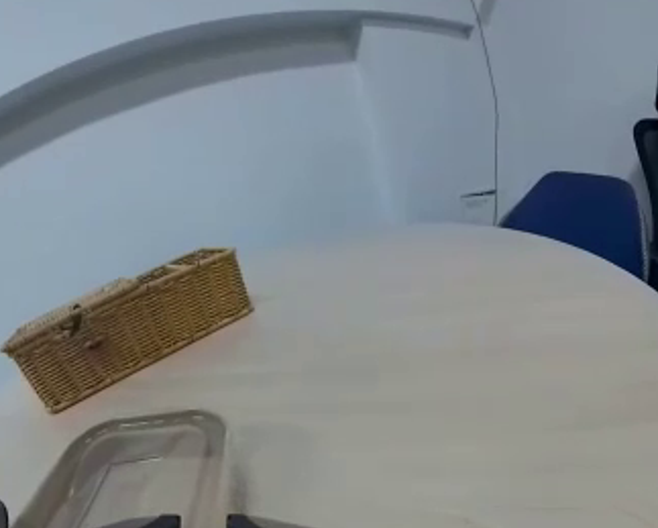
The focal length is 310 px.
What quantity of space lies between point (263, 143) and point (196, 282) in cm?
90.2

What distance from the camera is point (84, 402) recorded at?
9.28 inches

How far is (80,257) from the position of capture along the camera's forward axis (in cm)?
83.6

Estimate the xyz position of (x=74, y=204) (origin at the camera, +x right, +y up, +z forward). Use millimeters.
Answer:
(-802, 254, 815)

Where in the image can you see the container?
(125, 461)

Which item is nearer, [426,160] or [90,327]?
[90,327]

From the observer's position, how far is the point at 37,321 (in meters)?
0.271

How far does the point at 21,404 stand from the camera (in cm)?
24.5

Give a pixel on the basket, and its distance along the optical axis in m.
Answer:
(131, 327), 0.284 m

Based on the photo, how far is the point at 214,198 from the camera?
1054 mm

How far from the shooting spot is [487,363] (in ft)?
0.752

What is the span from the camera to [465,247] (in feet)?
1.670

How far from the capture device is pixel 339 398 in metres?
0.212

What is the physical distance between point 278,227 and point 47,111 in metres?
0.904

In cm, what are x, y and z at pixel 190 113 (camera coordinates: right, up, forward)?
(-42.4, 53.6, 98.0)

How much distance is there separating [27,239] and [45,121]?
1.345ft

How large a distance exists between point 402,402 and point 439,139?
1.389m

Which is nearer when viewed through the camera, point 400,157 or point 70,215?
point 70,215

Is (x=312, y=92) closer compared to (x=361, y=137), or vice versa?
(x=312, y=92)
